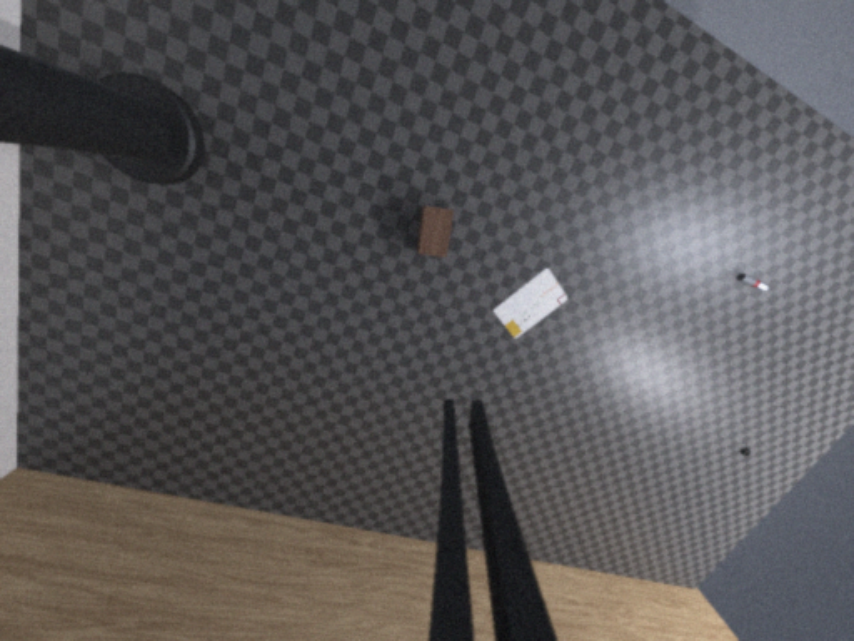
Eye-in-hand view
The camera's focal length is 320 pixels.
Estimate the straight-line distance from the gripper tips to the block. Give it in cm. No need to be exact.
27 centimeters.
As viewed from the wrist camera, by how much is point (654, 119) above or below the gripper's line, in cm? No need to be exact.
12 centimeters up.
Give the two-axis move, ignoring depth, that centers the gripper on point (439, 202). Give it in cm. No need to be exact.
0 centimeters to the left, 3 centimeters up.
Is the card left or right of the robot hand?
Right.
